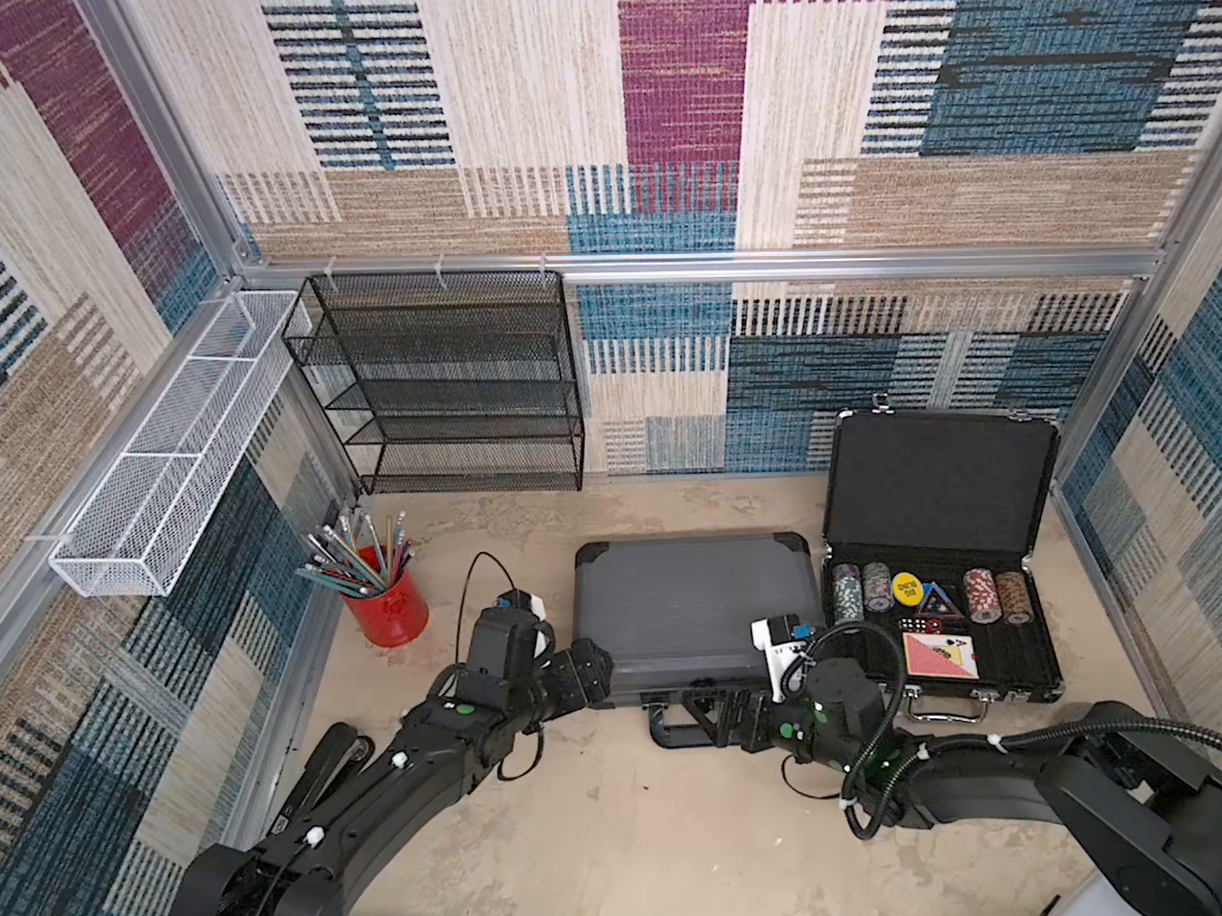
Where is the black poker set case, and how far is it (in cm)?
(942, 517), 105.9 cm
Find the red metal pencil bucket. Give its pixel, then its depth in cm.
(394, 616), 97.8 cm
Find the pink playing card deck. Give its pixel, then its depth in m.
(948, 655), 0.983 m
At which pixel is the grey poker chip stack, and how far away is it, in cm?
(875, 576), 105.0 cm
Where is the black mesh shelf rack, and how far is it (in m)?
(442, 374), 1.109 m
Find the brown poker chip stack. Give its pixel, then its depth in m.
(1013, 586), 1.038 m
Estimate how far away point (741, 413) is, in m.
1.181
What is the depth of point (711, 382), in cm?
113.6
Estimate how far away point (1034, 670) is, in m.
0.980
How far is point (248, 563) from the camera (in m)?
0.981
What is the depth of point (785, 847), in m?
0.856
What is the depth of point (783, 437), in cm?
122.1
